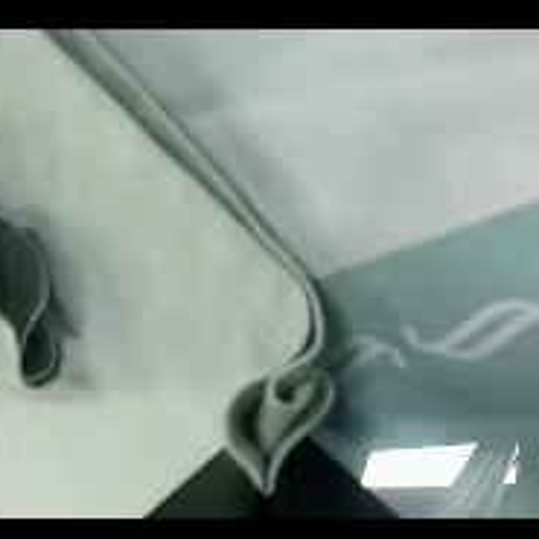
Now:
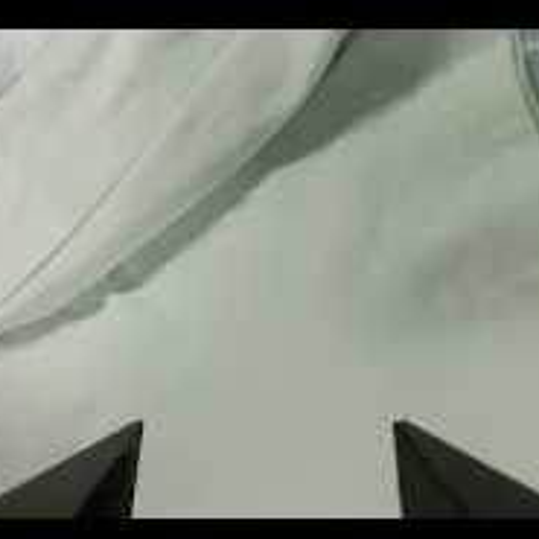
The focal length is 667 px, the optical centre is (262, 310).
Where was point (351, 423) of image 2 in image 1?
out of view
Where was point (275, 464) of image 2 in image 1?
out of view
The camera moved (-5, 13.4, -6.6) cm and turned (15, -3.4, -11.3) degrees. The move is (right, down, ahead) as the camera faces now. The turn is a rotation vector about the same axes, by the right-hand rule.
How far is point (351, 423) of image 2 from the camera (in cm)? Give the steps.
Same point in image 1: out of view, so can't triangulate
Depth by eye ≈ 29.4 cm
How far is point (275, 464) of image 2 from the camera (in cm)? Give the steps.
Same point in image 1: out of view, so can't triangulate
Depth by eye ≈ 33.3 cm
